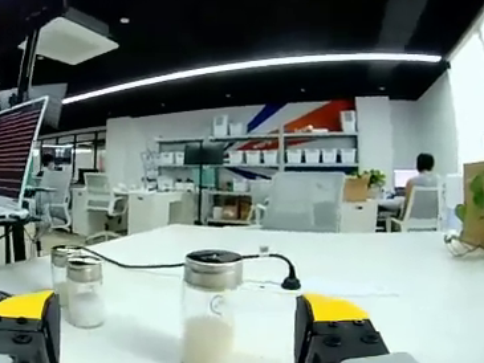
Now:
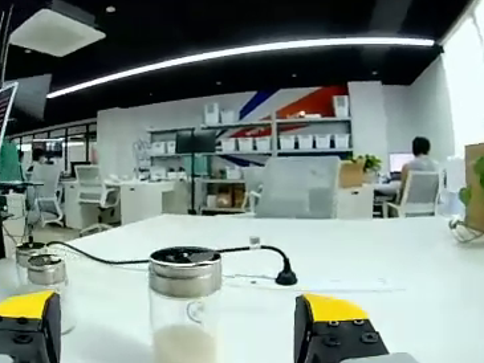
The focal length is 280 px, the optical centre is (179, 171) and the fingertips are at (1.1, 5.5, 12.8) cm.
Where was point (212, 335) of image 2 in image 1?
[230, 325]
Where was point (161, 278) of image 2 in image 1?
[195, 273]
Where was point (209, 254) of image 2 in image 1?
[233, 256]
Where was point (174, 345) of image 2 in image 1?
[197, 332]
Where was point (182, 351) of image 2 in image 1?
[207, 335]
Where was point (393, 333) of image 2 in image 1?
[391, 335]
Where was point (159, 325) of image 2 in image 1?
[186, 315]
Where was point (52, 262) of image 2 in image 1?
[86, 263]
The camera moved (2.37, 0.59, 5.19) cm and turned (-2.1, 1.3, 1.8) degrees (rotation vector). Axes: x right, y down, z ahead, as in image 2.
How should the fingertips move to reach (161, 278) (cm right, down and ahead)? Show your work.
In image 1: (195, 273)
Lens distortion: too large to triangulate
Estimated depth ≈ 18.3 cm
Right of the camera ≈ -1.3 cm
Down from the camera ≈ 7.4 cm
From the fingertips = (right, down, depth) - fingertips = (-1.3, 7.4, 18.3) - (1.1, 5.5, 12.8) = (-2.4, 1.9, 5.5) cm
Between the fingers? no
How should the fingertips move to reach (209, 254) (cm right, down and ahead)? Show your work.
In image 1: (233, 256)
Lens distortion: too large to triangulate
Estimated depth ≈ 20.2 cm
Right of the camera ≈ 2.3 cm
Down from the camera ≈ 6.2 cm
From the fingertips = (right, down, depth) - fingertips = (2.3, 6.2, 20.2) - (1.1, 5.5, 12.8) = (1.2, 0.7, 7.4) cm
Between the fingers? no
